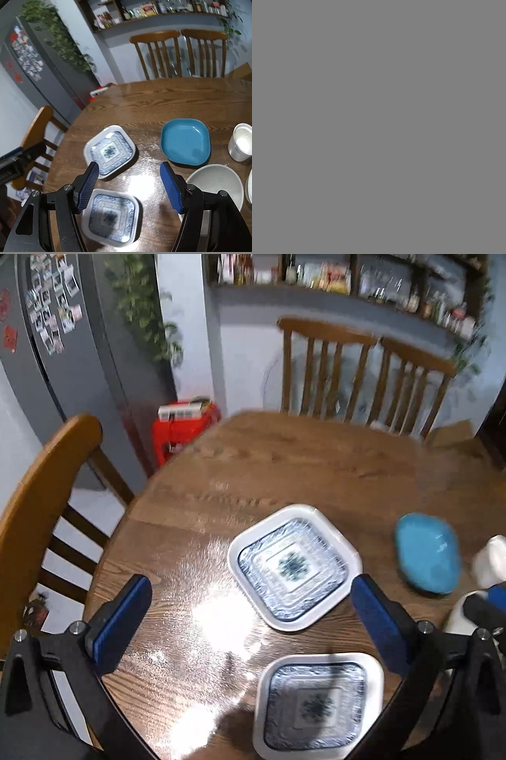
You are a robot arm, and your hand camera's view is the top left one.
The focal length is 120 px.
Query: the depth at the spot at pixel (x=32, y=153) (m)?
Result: 0.108m
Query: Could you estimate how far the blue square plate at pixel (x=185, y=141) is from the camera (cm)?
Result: 28.3cm
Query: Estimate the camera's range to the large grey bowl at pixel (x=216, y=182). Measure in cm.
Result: 18.0cm
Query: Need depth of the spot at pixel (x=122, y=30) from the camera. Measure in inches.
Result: 36.4in
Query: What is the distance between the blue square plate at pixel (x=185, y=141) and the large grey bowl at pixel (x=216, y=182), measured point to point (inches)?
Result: 5.3in
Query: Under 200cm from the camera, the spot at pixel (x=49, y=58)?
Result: Yes
